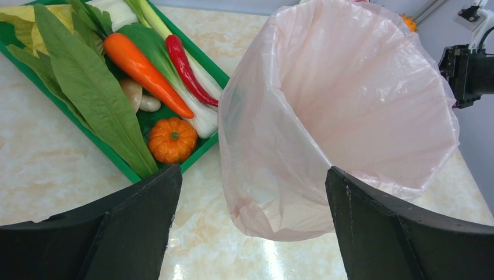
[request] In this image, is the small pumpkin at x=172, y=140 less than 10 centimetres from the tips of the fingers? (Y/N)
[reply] N
